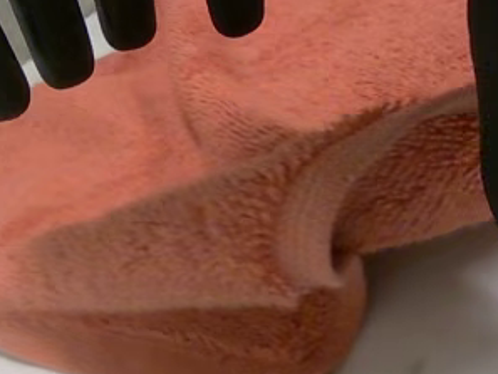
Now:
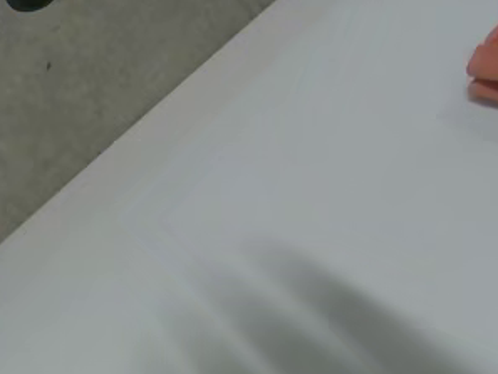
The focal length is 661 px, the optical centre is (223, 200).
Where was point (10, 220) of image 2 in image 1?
out of view
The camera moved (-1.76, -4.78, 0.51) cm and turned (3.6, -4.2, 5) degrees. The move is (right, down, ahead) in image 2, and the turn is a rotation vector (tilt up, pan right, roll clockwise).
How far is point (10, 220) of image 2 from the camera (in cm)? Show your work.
Match in image 1: out of view, so can't triangulate
Depth by eye ≈ 66.4 cm
